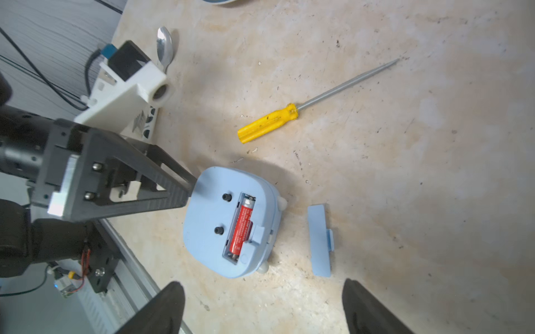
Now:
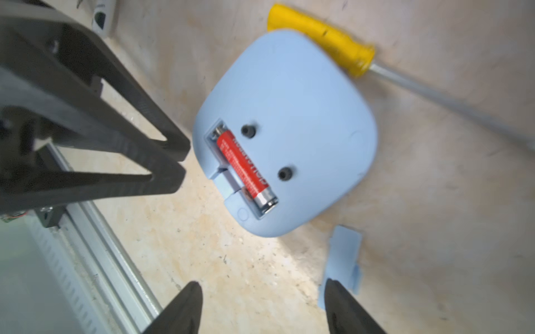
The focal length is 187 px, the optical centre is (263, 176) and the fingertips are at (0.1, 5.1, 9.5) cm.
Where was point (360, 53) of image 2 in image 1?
[288, 108]
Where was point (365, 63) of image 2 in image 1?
[294, 109]
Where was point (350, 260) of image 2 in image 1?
[323, 228]
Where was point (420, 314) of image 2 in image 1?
[384, 250]
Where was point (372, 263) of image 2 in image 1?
[339, 224]
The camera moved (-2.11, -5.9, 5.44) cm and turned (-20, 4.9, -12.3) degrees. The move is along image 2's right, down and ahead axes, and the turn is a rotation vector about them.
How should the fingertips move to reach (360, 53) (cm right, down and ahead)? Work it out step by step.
Match in image 1: (288, 108)
Lens distortion: small
Without the rotation = (288, 108) rotated by (20, -4.9, 12.3) degrees = (300, 29)
Parallax in x = 300 − 360 = -60 px
Pixels from centre = 300 − 263 = 37 px
Depth = (focal length × move right − pixels from centre × move ahead) ÷ parallax = (187 × (-2.11) − 37 × 5.44) ÷ (-60) = (-394.57 − 201.28) ÷ (-60) = -595.85 ÷ (-60) = 9.9 cm
Right of the camera ≈ 5.1 cm
Down from the camera ≈ -6.1 cm
Offset = (right, down, depth) − fingertips = (5.1, -6.1, 9.9) − (0.1, 5.1, 9.5) = (5.0, -11.2, 0.4) cm
Between the fingers? no
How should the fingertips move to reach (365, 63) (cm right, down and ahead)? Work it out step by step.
Match in image 1: (294, 109)
Lens distortion: small
Without the rotation = (294, 109) rotated by (20, -4.9, 12.3) degrees = (307, 32)
Parallax in x = 307 − 365 = -58 px
Pixels from centre = 307 − 263 = 44 px
Depth = (focal length × move right − pixels from centre × move ahead) ÷ parallax = (187 × (-2.11) − 44 × 5.44) ÷ (-58) = (-394.57 − 239.36) ÷ (-58) = -633.93 ÷ (-58) = 10.9 cm
Right of the camera ≈ 5.9 cm
Down from the camera ≈ -6.2 cm
Offset = (right, down, depth) − fingertips = (5.9, -6.2, 10.9) − (0.1, 5.1, 9.5) = (5.8, -11.3, 1.4) cm
Between the fingers? no
